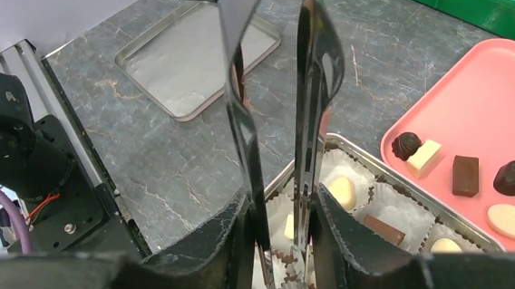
Please estimate the real-world length of the brown chocolate bar near (466, 167), taking its longest visible dimension. Report lengths in centimetres.
3.7 centimeters

Between the green tray near (502, 13) and the brown chocolate bar near (466, 167), which is at greater depth?
the green tray

